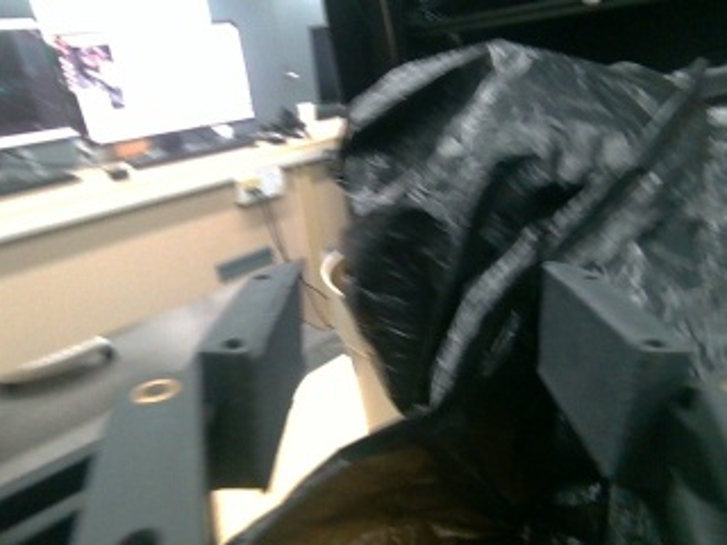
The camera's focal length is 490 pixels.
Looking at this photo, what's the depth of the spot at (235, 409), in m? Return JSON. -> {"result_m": 0.07}
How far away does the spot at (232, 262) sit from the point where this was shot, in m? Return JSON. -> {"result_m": 1.69}
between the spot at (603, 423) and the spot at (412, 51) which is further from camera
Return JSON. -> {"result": "spot at (412, 51)"}
